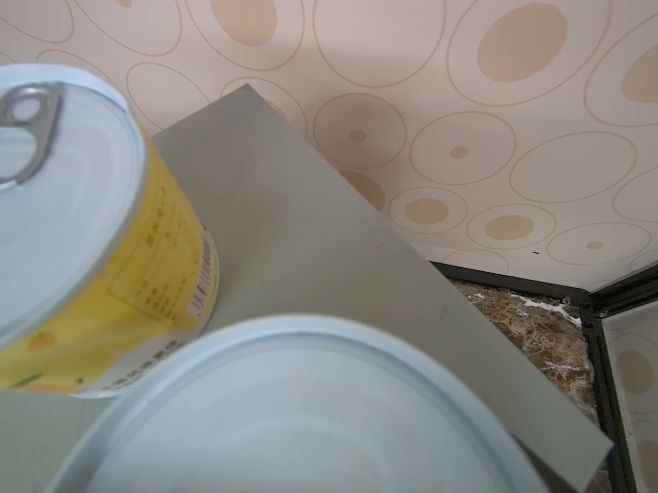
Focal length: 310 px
Q: Estimate the camera's range to the yellow can @ (10,220). Give it in cm. Number only.
A: 6.3
Q: Is point (593,186) less than 10 cm from the camera? (Y/N)
A: N.
Q: I want the one farther from the camera, point (32,38) or point (463,479).
A: point (32,38)
Q: i need the depth for point (461,434)
Give it in cm. Number only.
A: 7.3
